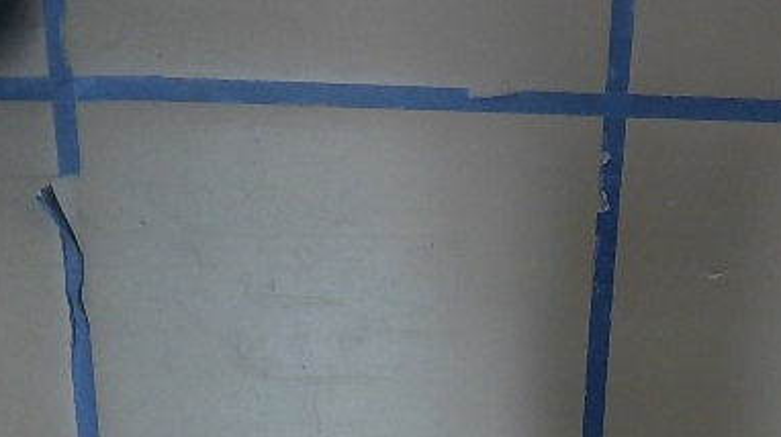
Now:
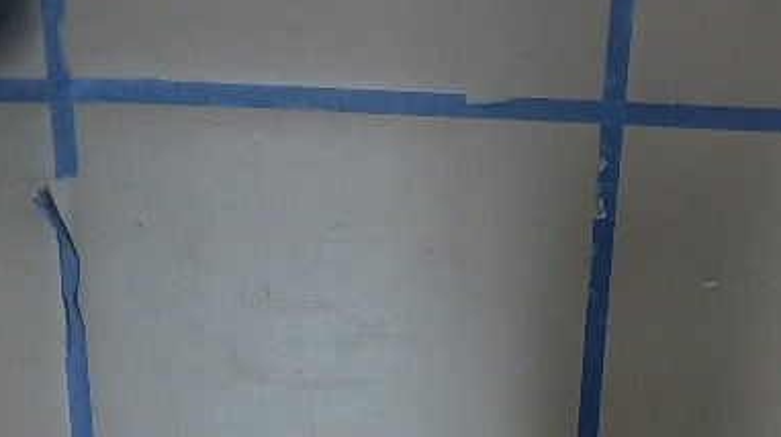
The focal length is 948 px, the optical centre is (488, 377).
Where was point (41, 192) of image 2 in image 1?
[44, 191]
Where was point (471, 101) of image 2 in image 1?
[473, 94]
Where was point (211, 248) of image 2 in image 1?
[215, 244]
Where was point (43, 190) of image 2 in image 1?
[46, 189]
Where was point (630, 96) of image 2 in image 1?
[633, 89]
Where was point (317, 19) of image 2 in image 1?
[319, 14]
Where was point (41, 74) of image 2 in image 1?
[43, 72]
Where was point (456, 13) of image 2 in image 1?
[458, 6]
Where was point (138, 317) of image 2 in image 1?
[142, 314]
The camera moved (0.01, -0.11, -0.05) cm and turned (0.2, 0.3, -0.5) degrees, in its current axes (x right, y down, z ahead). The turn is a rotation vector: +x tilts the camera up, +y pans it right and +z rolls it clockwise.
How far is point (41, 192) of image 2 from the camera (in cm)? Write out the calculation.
Match in image 1: (44, 191)
Lens distortion: small
Without the rotation = (44, 191) rotated by (-0.2, -0.3, 0.5) degrees = (40, 190)
Disparity in y = 190 - 192 = -2 px, too small to triangulate
Estimated depth ≈ 42.2 cm
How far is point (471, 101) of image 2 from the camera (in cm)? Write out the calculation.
Match in image 1: (473, 94)
Lens distortion: small
Without the rotation = (473, 94) rotated by (-0.2, -0.3, 0.5) degrees = (471, 97)
Disparity in y = 97 - 101 = -4 px, too small to triangulate
Estimated depth ≈ 41.3 cm
